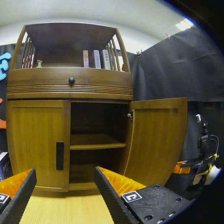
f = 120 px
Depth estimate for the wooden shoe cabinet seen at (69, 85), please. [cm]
Maybe 42.3 cm.
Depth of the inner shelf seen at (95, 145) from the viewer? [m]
About 0.487 m.
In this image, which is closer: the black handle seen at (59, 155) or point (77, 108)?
The black handle seen at (59, 155), I think.
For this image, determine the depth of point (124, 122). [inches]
22.7 in, roughly.
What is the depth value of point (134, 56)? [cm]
Estimated at 127.3 cm.
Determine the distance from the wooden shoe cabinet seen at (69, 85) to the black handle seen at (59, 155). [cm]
Roughly 32.4 cm in a straight line.
